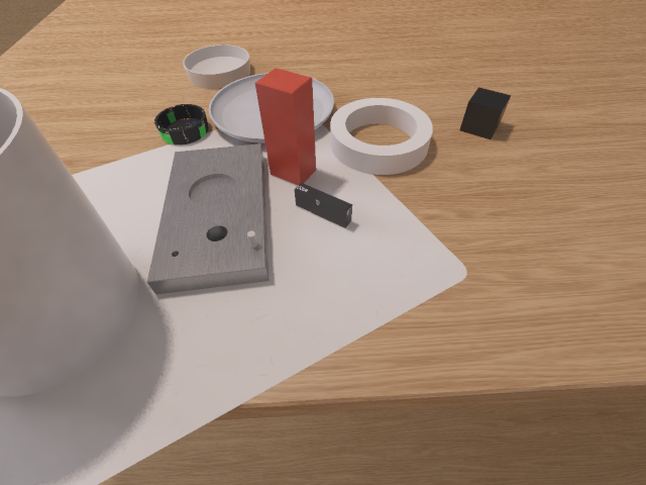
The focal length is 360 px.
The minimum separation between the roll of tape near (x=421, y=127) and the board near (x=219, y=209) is 0.075 m.
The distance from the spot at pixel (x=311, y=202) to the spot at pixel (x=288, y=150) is 0.054 m.
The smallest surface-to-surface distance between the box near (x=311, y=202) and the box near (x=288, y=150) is 0.018 m.
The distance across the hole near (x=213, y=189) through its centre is 0.044 m.
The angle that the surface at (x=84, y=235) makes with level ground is 89°.
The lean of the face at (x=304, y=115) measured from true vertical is 0°.
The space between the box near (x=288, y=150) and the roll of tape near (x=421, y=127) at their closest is 0.029 m.
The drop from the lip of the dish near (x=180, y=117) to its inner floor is 0.016 m.
